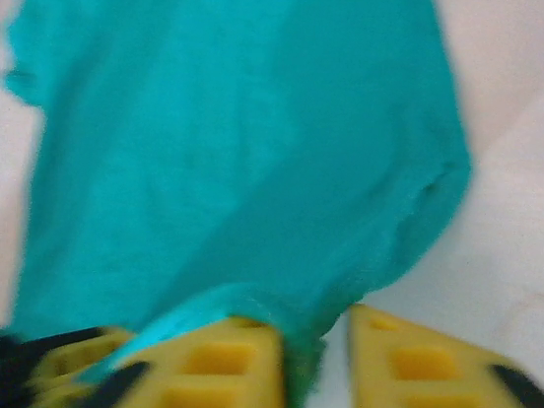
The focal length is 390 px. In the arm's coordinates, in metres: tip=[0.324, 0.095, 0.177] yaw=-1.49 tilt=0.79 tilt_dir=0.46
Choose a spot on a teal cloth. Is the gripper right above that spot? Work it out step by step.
Teal cloth: pixel (252, 156)
Where the gripper would land: (409, 298)
Offset right in the image ≈ -0.114 m
Offset up in the image ≈ 0.106 m
Image right, in the arm's axes = (cos(yaw), sin(yaw)) = (cos(-1.49), sin(-1.49)) = (0.081, -0.997)
Image up, in the arm's axes = (-sin(yaw), cos(yaw)) = (0.997, 0.081)
Move = offset right * image right + offset up * image up = -0.114 * (0.081, -0.997) + 0.106 * (0.997, 0.081) = (0.096, 0.122) m
Target = tip + move = (0.324, 0.095) + (0.096, 0.122) = (0.420, 0.217) m
Distance to move = sqrt(0.096^2 + 0.122^2) = 0.155 m
Lined up (within 0.02 m)? 0.155 >= 0.02, so no
